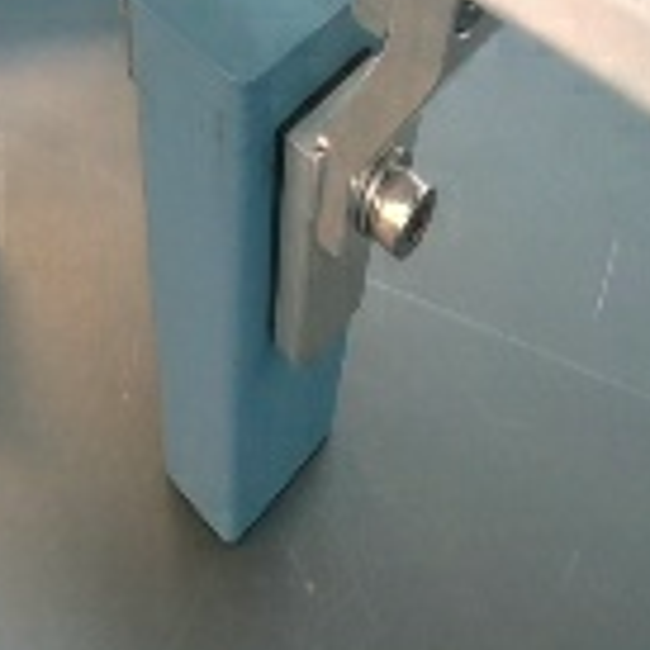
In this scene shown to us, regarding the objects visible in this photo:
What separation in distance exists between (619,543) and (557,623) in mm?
26

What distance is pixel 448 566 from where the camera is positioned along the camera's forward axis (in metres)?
0.187

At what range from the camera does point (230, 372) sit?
14.8 cm

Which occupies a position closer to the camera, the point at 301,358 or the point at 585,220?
the point at 301,358

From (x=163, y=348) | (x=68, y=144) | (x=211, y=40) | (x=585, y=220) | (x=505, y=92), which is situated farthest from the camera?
(x=505, y=92)

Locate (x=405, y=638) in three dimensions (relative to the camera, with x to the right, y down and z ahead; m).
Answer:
(0.019, 0.056, 0.176)

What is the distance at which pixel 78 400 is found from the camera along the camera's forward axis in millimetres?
189

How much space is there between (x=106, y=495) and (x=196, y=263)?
6.6 centimetres

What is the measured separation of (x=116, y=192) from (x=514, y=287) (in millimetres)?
123

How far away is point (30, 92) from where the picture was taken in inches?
9.42

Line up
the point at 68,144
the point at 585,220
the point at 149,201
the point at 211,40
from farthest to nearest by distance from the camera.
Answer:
the point at 585,220 → the point at 68,144 → the point at 149,201 → the point at 211,40

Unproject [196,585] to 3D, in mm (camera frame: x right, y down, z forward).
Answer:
(-31, 47, 172)

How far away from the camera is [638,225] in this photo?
0.255m

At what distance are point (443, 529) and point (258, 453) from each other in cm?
5.2

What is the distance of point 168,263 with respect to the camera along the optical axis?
0.143m

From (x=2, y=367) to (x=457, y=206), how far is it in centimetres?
14.4

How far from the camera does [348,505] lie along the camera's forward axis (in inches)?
7.47

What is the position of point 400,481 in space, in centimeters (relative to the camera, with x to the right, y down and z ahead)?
(1.9, 3.1, 19.6)

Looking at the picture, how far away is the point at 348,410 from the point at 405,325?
0.096 ft

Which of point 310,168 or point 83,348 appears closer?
point 310,168

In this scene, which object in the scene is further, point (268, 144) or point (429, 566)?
point (429, 566)

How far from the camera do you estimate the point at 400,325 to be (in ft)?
0.720

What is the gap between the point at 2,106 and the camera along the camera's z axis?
0.768 feet
